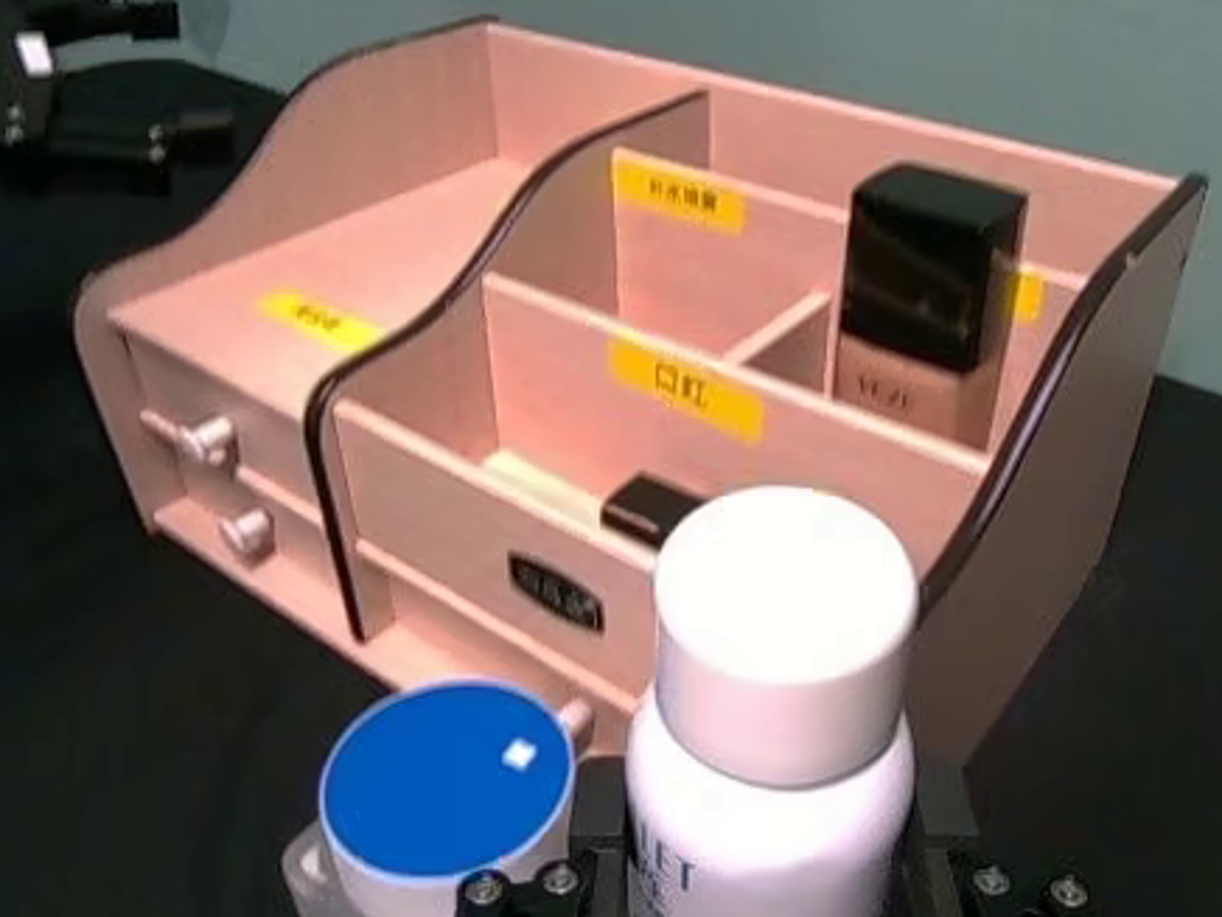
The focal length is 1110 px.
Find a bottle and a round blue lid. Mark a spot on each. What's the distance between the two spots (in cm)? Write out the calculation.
Bottle: at (769, 761), depth ≈ 13.4 cm
Round blue lid: at (447, 780), depth ≈ 23.4 cm
Difference in the image plane ≈ 7.1 cm
Depth difference = 23.4 - 13.4 = 10.0 cm
Distance = sqrt(difference in the image plane^2 + depth difference^2) = sqrt(7.1^2 + 10.0^2) = 12.3 cm
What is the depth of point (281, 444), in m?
0.32
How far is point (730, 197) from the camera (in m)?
0.33
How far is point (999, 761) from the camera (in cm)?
30.7
